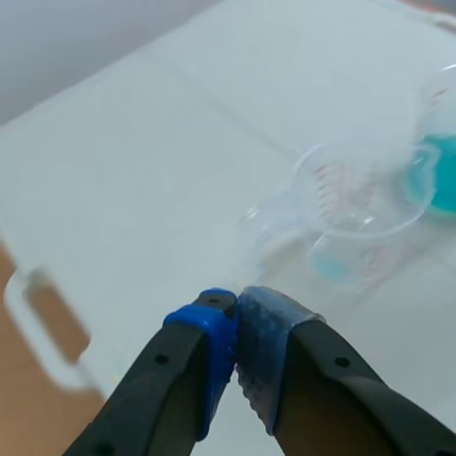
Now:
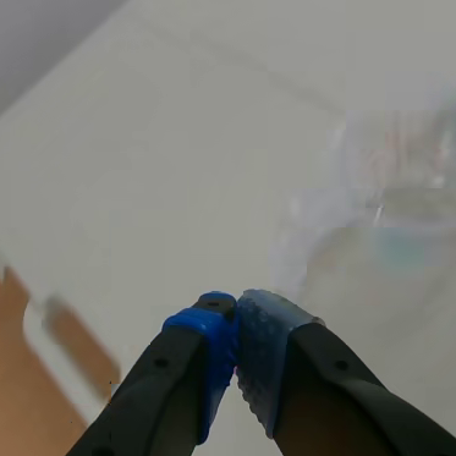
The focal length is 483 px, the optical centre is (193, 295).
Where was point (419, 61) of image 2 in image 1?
[365, 130]
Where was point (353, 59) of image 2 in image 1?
[315, 121]
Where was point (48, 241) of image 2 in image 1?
[40, 225]
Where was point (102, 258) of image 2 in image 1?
[87, 244]
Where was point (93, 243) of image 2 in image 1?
[81, 231]
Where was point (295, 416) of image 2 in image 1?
on the gripper
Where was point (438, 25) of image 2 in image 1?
[381, 107]
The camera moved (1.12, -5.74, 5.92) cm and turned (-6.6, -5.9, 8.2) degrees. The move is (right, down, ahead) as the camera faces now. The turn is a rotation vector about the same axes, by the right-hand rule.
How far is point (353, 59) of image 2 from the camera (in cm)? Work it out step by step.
Same point in image 1: (315, 121)
Lens distortion: small
With the camera's turn undone = (315, 121) rotated by (6.6, 5.9, -8.2) degrees = (345, 28)
Disparity in y = 28 − 59 = -31 px
Pixels from centre = 28 − 295 = -267 px
Depth = (focal length × move down − pixels from centre × move ahead) / disparity = (483 × (-5.74) − (-267) × 5.92) / (-31) = (-2772.42 − (-1580.64)) / (-31) = -1191.78 / (-31) = 38.4 cm
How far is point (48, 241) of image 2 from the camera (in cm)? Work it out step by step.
Same point in image 1: (40, 225)
Lens distortion: small
With the camera's turn undone = (40, 225) rotated by (6.6, 5.9, -8.2) degrees = (78, 189)
Disparity in y = 189 − 241 = -52 px
Pixels from centre = 189 − 295 = -106 px
Depth = (focal length × move down − pixels from centre × move ahead) / disparity = (483 × (-5.74) − (-106) × 5.92) / (-52) = (-2772.42 − (-627.52)) / (-52) = -2144.9 / (-52) = 41.2 cm
